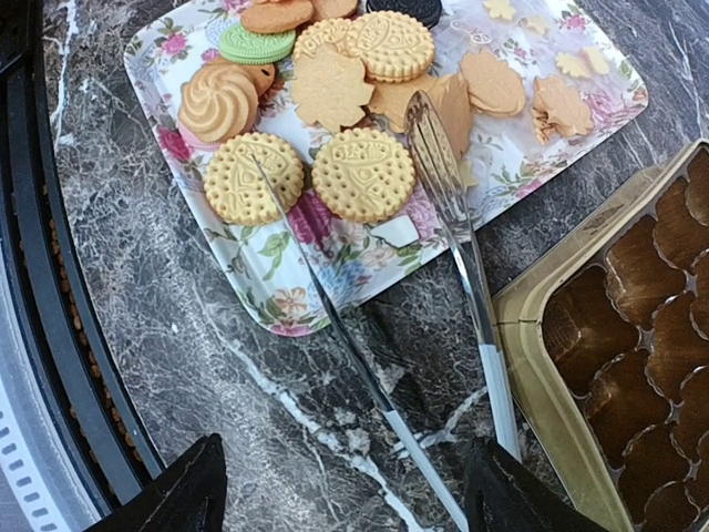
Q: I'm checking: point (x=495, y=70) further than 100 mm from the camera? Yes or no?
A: yes
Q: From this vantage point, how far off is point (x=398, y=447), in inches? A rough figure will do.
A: 7 in
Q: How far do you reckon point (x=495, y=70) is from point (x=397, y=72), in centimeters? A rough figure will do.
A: 6 cm
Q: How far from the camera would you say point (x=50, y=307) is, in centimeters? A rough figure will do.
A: 17 cm
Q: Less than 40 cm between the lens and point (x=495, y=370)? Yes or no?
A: yes
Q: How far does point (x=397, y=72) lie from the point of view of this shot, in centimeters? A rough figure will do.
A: 17 cm
